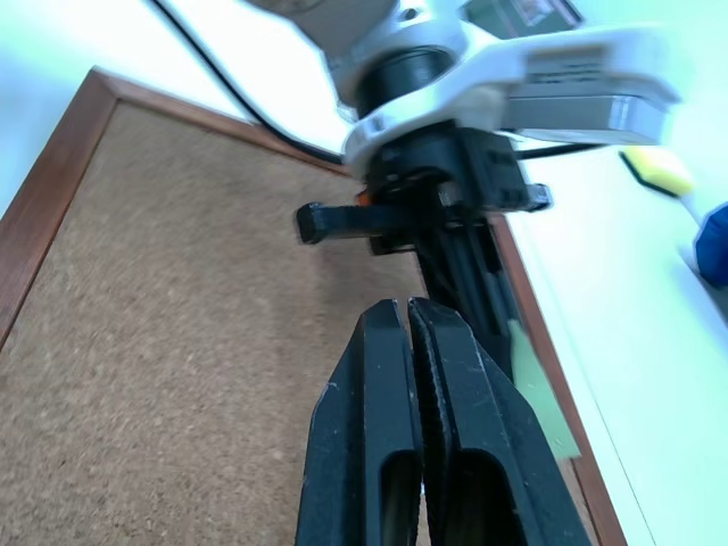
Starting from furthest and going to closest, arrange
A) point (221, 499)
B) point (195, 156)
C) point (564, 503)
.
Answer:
point (195, 156)
point (221, 499)
point (564, 503)

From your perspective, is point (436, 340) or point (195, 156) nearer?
point (436, 340)

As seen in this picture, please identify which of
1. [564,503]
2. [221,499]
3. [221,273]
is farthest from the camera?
[221,273]

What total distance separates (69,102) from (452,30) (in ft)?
0.633

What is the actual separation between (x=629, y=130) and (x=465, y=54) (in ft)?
0.276

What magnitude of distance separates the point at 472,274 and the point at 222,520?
120 mm

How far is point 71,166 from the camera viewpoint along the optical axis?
200 millimetres

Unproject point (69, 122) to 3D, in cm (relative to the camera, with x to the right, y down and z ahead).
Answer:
(-14.3, -7.5, 21.6)

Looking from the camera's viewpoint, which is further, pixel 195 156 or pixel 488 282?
pixel 195 156

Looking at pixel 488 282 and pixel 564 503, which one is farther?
pixel 488 282

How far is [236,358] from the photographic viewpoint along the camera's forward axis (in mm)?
182

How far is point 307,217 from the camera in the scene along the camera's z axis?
15.5cm

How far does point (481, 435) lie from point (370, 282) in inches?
7.27

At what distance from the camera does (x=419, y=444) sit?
61 mm

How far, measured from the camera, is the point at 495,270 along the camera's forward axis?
0.165 metres

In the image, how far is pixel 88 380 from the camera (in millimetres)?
152

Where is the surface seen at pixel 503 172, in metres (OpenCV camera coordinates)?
(0.052, -0.037, 0.160)

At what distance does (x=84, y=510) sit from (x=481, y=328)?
0.452 ft

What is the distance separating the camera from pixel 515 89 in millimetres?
138

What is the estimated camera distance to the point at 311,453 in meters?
0.061

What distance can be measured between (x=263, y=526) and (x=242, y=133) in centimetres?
21.1

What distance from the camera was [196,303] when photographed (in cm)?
18.8

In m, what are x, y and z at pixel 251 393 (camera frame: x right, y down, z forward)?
(-0.043, 0.047, 0.177)
